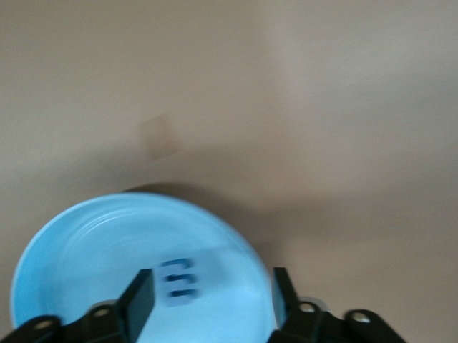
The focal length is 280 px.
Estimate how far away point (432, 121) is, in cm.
19.5
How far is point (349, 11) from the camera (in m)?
0.18
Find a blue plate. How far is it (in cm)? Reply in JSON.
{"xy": [81, 260], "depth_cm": 21.3}
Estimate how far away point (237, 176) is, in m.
0.21
